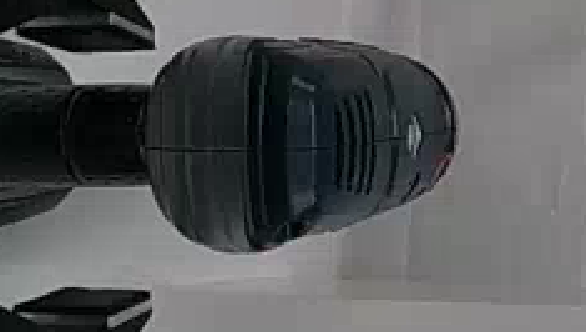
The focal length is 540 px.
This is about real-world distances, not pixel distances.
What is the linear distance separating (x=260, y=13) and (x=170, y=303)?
1.053 ft

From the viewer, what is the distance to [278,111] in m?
0.101

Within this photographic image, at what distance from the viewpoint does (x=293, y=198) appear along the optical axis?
0.339 feet

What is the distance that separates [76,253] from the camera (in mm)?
280

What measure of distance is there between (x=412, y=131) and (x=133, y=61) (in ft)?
0.764

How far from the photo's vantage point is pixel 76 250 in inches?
11.02

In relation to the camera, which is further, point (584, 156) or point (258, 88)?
point (584, 156)

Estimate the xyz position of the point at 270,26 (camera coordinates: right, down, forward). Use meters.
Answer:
(-0.020, -0.140, 0.551)

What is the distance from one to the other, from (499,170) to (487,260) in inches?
5.67

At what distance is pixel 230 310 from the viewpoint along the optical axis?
28.0 centimetres

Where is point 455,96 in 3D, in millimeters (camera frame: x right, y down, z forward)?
(269, -116, 862)

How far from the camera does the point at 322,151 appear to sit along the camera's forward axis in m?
0.104

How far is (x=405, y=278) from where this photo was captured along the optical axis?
83.1cm

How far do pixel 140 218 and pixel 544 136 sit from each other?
690 mm

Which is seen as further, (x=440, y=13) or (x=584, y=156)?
(x=440, y=13)

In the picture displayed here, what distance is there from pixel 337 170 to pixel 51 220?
0.641 ft

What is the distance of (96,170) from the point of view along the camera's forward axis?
0.147 meters

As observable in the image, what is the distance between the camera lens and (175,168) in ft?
0.352

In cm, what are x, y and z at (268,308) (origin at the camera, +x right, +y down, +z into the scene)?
(-1.1, 7.1, 27.5)

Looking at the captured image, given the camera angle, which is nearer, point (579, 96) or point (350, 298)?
point (350, 298)

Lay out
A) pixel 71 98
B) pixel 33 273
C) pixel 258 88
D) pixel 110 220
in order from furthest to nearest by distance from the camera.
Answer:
pixel 110 220, pixel 33 273, pixel 71 98, pixel 258 88

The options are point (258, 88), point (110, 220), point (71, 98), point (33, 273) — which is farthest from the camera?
point (110, 220)

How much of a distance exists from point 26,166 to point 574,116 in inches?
32.94
